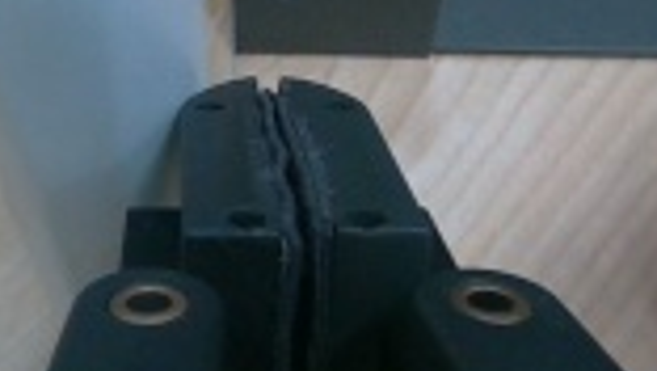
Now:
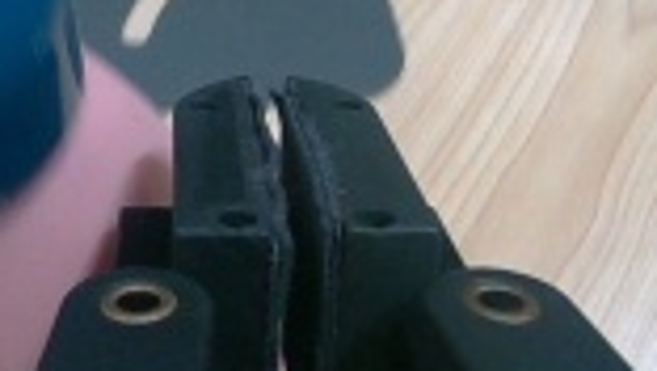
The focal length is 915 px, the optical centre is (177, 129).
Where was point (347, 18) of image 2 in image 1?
out of view
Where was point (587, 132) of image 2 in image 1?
out of view
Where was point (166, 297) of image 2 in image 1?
on the gripper
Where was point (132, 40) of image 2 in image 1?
out of view
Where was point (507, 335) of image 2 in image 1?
on the gripper
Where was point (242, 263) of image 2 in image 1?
on the gripper
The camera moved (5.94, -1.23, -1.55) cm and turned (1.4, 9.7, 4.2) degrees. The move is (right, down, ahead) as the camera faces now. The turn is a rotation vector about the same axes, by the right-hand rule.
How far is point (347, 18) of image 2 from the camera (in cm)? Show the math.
Same point in image 1: out of view, so can't triangulate
Depth by eye ≈ 24.8 cm
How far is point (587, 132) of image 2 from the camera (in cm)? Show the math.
Same point in image 1: out of view, so can't triangulate
Depth by eye ≈ 22.6 cm
